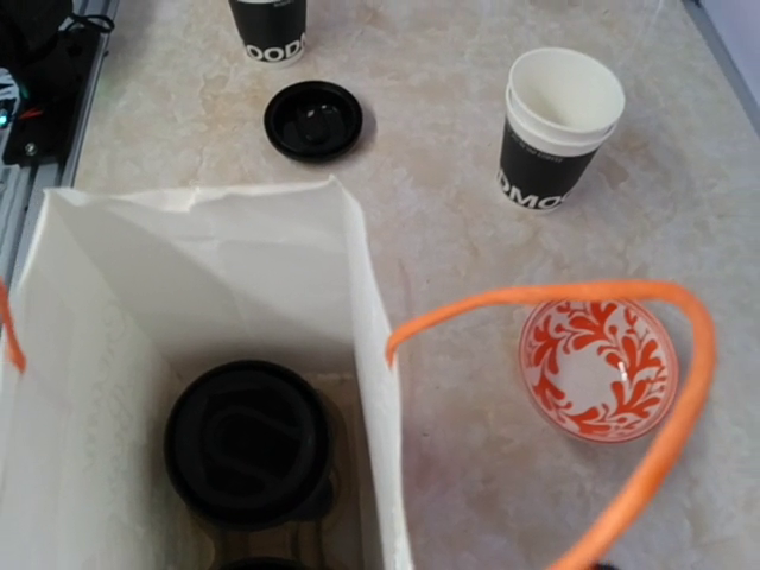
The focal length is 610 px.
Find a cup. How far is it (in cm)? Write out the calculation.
Location: (565, 101)
Endpoints: (505, 125), (611, 134)
Size in pixels = sqrt((611 - 505)**2 + (134 - 125)**2) = 106 px
Actual size ~ 7.9 cm
Distance from the camera = focal length * actual size / size in pixels = 610 * 7.9 / 106 = 45.5 cm
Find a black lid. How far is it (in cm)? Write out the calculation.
Location: (312, 119)
Endpoints: (265, 121), (362, 121)
Size in pixels = 362 - 265 = 97 px
Actual size ~ 8.9 cm
Distance from the camera = focal length * actual size / size in pixels = 610 * 8.9 / 97 = 56.0 cm
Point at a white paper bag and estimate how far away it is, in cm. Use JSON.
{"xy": [146, 290], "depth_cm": 26.9}
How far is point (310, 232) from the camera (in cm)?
23.3
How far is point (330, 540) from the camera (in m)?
0.393
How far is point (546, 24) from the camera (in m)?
0.645
